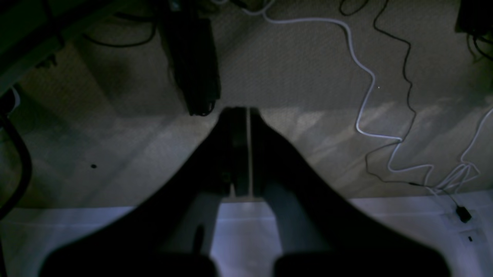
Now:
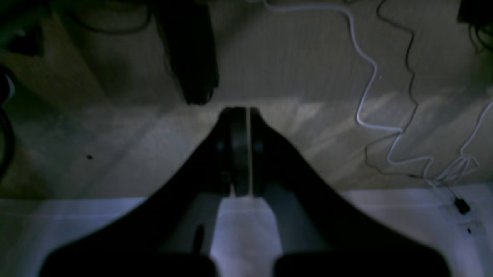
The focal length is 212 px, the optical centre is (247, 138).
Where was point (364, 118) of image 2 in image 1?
[364, 127]
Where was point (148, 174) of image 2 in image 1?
[150, 182]
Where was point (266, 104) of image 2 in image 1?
[267, 113]
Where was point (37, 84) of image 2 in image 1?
[44, 95]
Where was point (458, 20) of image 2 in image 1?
[456, 30]
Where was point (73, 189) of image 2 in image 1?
[76, 197]
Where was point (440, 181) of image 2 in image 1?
[441, 189]
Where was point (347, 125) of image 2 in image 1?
[347, 134]
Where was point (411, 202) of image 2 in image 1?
[412, 210]
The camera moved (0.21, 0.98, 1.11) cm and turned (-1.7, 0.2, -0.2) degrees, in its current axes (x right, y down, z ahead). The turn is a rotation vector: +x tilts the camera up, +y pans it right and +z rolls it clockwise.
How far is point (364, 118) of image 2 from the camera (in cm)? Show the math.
Same point in image 1: (364, 127)
Lens distortion: small
With the camera's turn undone = (364, 127) rotated by (1.7, -0.2, 0.2) degrees = (363, 121)
Disparity in y = 121 - 118 = 3 px, too small to triangulate
Depth by eye: about 81.6 cm
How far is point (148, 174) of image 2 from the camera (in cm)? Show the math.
Same point in image 1: (150, 182)
Lens distortion: small
With the camera's turn undone = (150, 182) rotated by (1.7, -0.2, 0.2) degrees = (150, 175)
Disparity in x = 150 - 148 = 2 px, too small to triangulate
Depth by eye: about 101.8 cm
